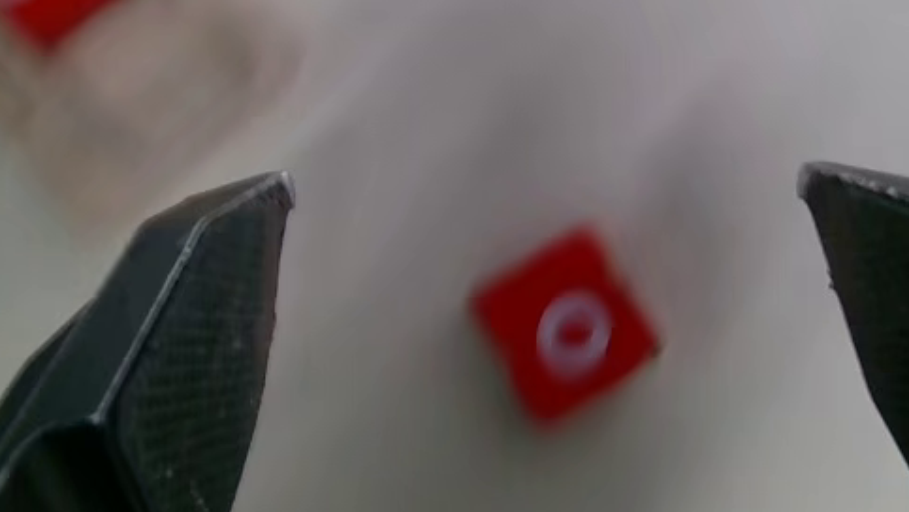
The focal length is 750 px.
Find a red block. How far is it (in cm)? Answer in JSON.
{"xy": [559, 315], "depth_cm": 14.5}
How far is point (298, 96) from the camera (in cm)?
17.4
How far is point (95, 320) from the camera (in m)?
0.063
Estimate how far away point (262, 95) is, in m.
0.174
